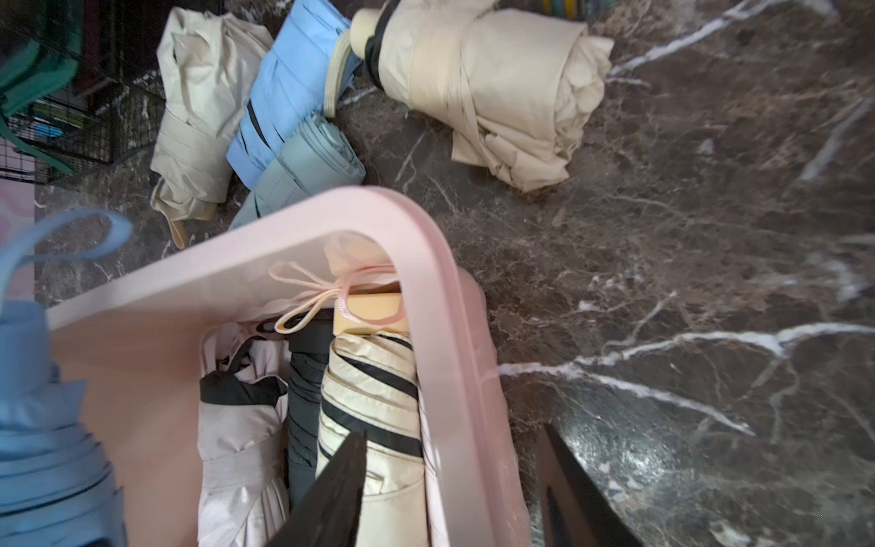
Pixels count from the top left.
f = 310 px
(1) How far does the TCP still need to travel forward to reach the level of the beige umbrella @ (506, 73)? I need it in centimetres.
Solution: 12.3 centimetres
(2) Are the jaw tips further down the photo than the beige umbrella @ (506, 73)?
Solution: yes
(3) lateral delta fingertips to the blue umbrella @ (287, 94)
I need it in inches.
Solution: left by 4.9 inches
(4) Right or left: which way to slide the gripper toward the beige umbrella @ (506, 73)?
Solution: right
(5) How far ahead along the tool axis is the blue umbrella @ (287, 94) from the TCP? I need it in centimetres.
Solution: 21.4 centimetres
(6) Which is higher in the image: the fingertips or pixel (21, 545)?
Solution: the fingertips
